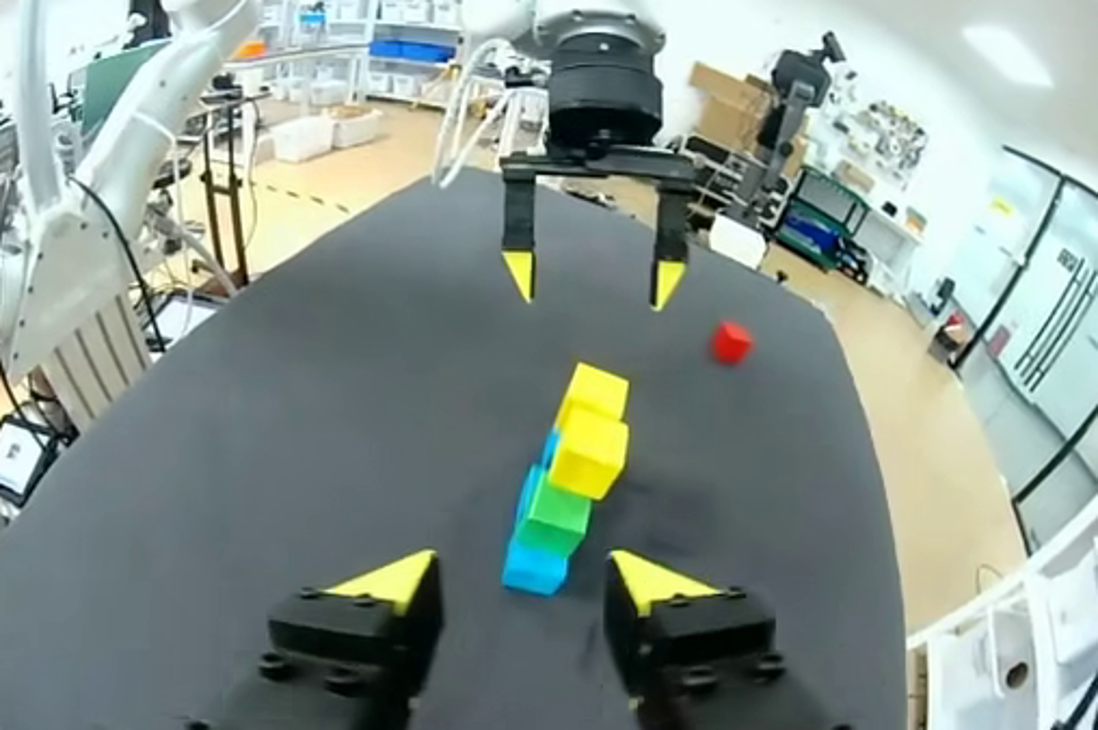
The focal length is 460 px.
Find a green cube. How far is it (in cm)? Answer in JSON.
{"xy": [552, 525], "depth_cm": 21.7}
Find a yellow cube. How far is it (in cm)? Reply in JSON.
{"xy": [591, 456], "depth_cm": 21.3}
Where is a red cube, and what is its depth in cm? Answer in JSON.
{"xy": [733, 342], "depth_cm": 44.5}
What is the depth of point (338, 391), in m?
0.314
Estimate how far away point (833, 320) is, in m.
2.355
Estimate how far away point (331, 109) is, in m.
2.837
